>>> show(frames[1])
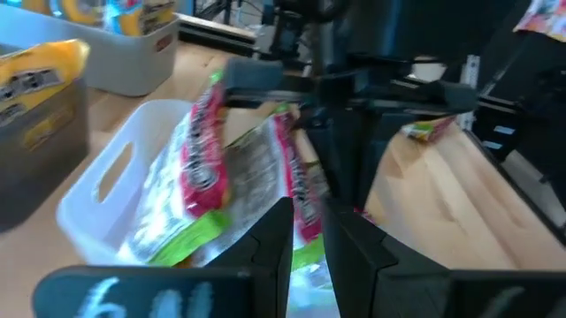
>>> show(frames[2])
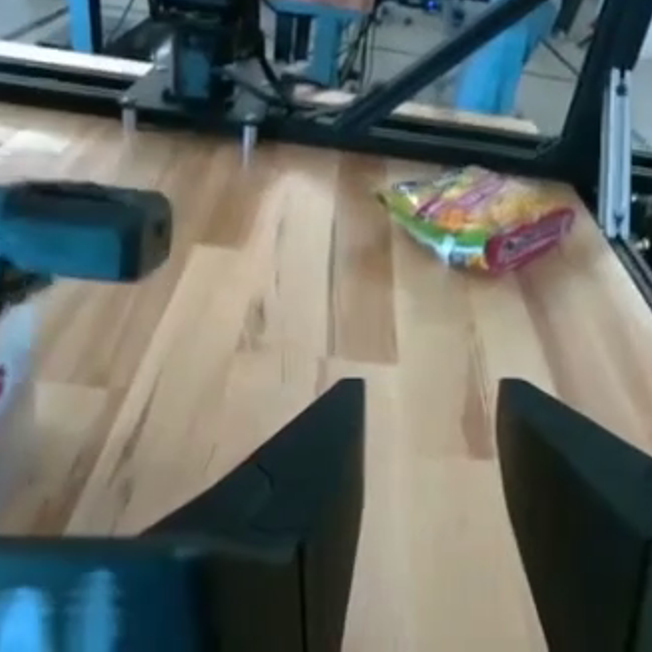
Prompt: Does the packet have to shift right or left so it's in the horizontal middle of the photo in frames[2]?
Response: left

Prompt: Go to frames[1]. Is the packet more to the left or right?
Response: left

